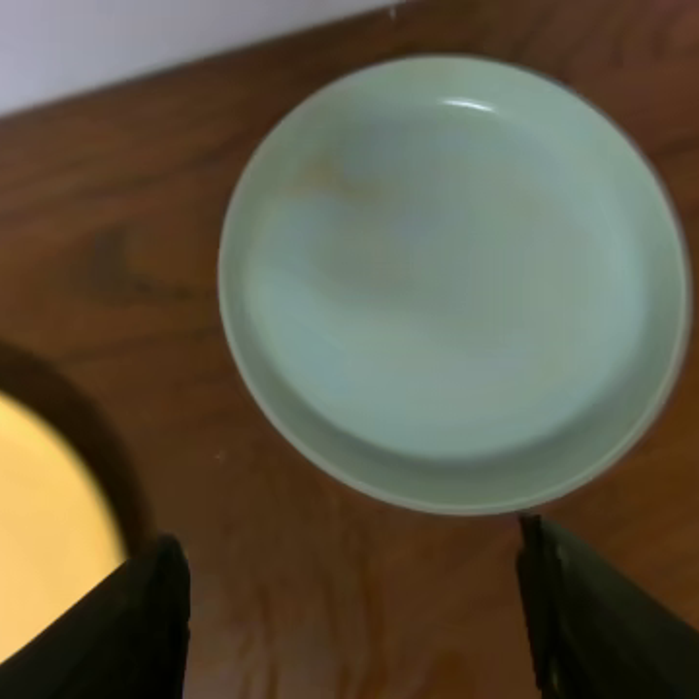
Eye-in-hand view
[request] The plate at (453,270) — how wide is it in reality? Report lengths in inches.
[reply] About 7.7 in.
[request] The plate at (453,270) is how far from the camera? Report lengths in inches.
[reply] About 10.6 in.
